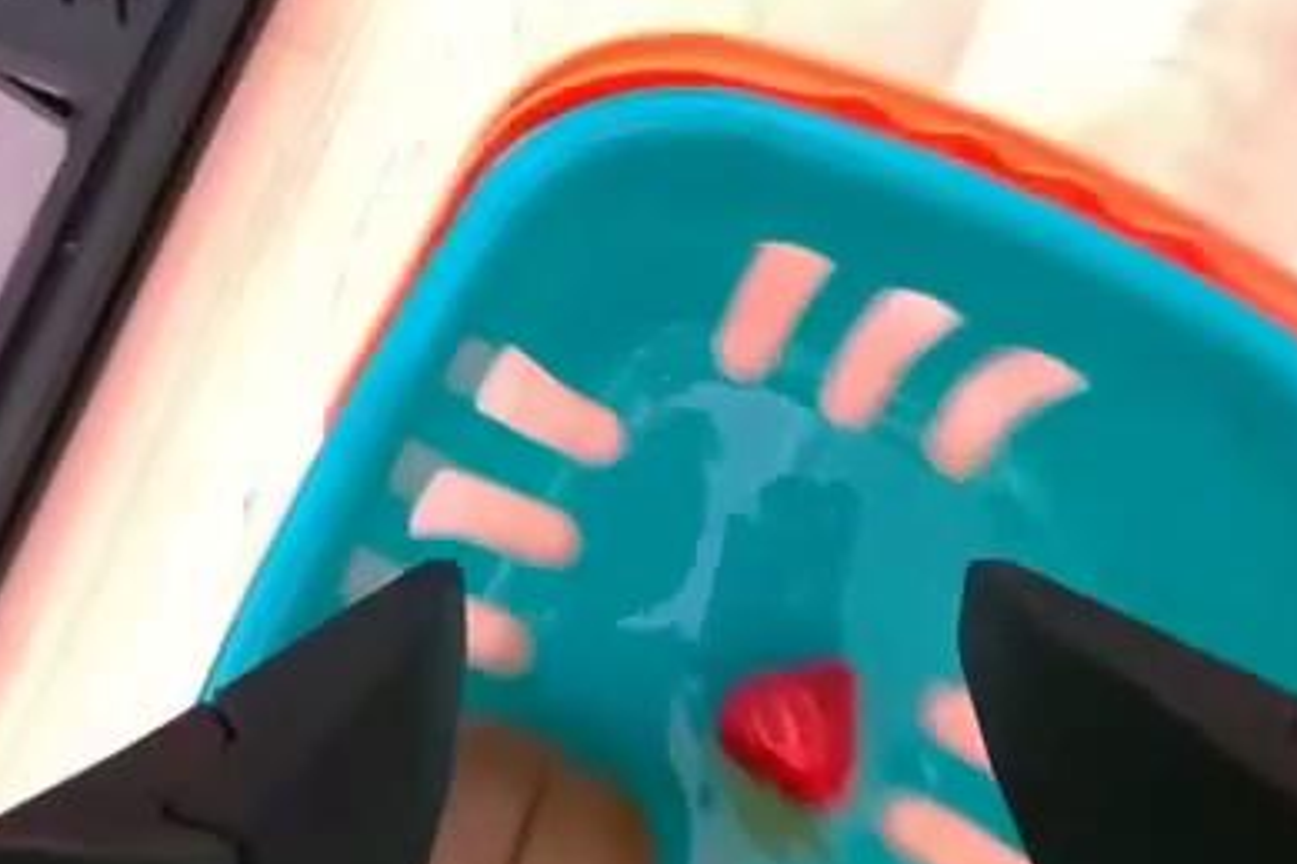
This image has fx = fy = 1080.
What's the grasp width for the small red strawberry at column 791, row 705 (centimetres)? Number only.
2.8

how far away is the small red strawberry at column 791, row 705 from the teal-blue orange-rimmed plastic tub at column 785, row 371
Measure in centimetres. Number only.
7.4

